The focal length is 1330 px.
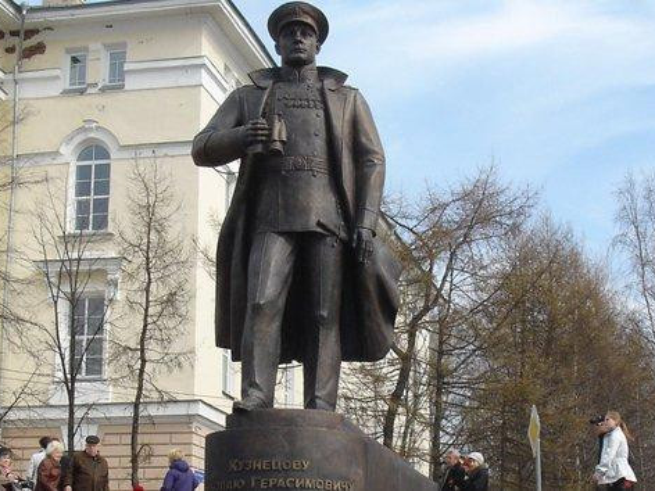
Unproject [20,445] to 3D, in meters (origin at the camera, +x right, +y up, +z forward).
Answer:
(-8.82, -5.75, 37.92)

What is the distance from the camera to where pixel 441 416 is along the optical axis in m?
32.6

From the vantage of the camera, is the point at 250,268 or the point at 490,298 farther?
the point at 490,298

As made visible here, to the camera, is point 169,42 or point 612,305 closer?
point 169,42

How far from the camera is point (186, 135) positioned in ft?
127

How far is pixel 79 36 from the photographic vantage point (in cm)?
4040

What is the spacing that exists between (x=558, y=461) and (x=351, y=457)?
104ft

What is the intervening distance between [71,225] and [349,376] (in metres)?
10.6

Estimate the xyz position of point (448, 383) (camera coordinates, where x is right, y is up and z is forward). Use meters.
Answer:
(2.98, -3.39, 32.64)

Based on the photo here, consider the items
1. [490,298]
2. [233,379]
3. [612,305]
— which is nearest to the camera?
[490,298]

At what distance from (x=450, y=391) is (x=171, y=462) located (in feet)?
49.2

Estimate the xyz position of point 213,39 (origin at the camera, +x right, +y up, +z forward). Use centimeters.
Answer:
(-343, 618, 3971)

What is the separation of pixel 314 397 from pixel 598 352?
122 ft

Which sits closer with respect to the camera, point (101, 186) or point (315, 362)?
point (315, 362)

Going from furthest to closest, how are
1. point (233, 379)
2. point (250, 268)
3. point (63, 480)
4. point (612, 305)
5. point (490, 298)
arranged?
1. point (612, 305)
2. point (233, 379)
3. point (490, 298)
4. point (63, 480)
5. point (250, 268)

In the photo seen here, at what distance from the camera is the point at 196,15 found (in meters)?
39.1

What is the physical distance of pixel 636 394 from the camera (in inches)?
1870

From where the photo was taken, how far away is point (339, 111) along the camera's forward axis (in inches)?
340

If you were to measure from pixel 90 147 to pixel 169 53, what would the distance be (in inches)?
148

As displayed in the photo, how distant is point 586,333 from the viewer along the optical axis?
43.4 metres

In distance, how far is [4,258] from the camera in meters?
39.1

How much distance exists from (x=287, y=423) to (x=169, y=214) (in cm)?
3017

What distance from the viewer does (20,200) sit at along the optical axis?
131 ft
